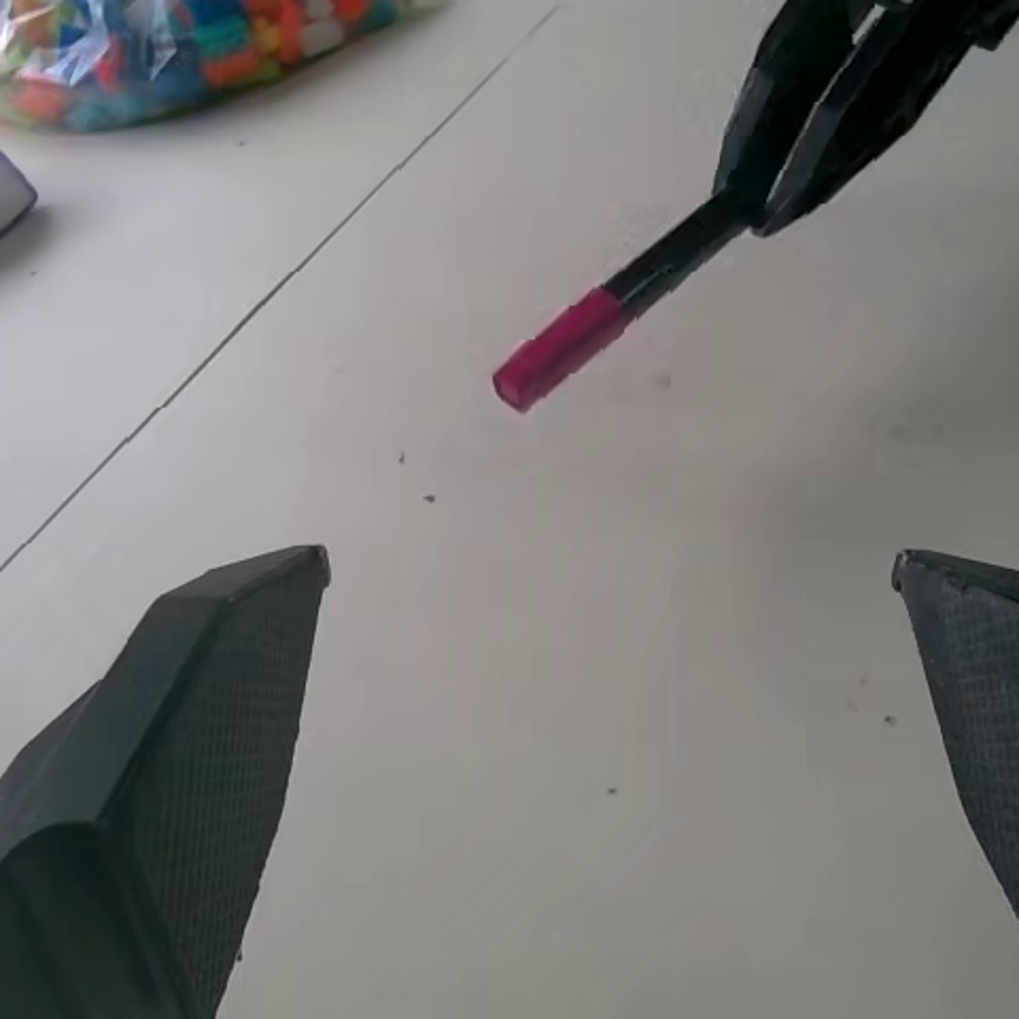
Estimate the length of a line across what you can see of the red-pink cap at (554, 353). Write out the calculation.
Real span ≈ 3.3 cm
Endpoints: (501, 397), (618, 303)
Apparent span = √((618 - 501)² + (397 - 303)²) = 150 px
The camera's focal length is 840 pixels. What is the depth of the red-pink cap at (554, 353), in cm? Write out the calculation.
Depth = focal length × real span / apparent span = 840 × 3.3 / 150 = 18.5 cm
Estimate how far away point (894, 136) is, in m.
0.186
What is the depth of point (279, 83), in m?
0.463
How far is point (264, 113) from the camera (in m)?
0.434
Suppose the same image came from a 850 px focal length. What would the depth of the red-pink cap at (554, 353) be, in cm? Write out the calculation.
Depth = focal length × real span / apparent span = 850 × 3.3 / 150 = 18.7 cm
